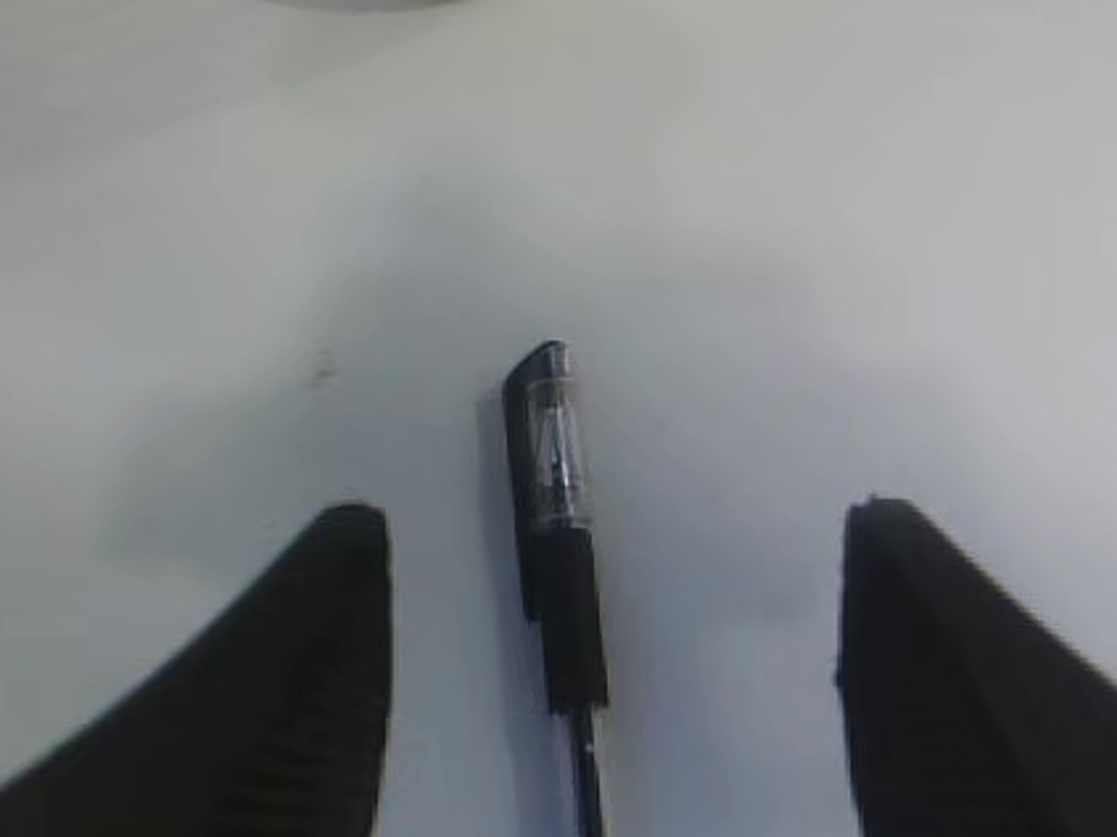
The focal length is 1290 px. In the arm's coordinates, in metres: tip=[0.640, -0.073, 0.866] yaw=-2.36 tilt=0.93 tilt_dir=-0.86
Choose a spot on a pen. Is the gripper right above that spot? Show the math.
Pen: pixel (563, 574)
Spot straight below the gripper: (549, 795)
Error right in the picture: about 0.001 m
Error up in the picture: about 0.036 m
Picture right, in the arm's axes = (cos(yaw), sin(yaw)) = (cos(-2.36), sin(-2.36)) = (-0.710, -0.704)
Picture up, in the arm's axes = (-sin(yaw), cos(yaw)) = (0.704, -0.710)
Move = error right * picture right + error up * picture up = 0.001 * (-0.710, -0.704) + 0.036 * (0.704, -0.710) = (0.025, -0.026) m
Target = tip + move = (0.640, -0.073) + (0.025, -0.026) = (0.665, -0.099) m
Distance to move = sqrt(0.025^2 + (-0.026)^2) = 0.036 m
Lined up (within 0.02 m)? 0.036 >= 0.02, so no
